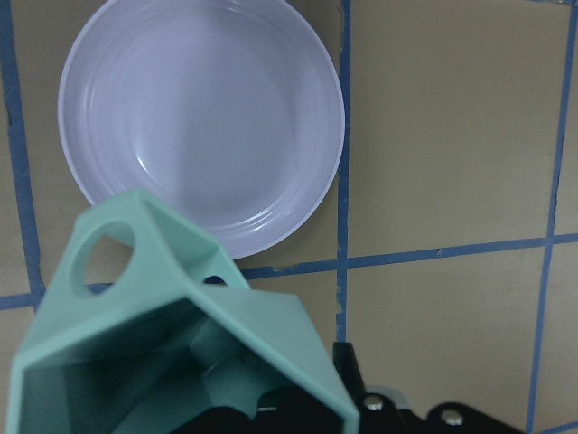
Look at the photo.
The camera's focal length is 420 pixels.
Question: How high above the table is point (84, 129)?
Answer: It's 1.8 cm up.

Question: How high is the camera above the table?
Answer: The camera is at 32.9 cm.

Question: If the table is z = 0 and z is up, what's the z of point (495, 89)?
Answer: It's 0.0 cm up.

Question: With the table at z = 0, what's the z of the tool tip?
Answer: The tips are 18.3 cm up.

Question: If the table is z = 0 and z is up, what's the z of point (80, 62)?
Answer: It's 1.8 cm up.

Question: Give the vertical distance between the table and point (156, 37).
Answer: It's 1.7 cm up.

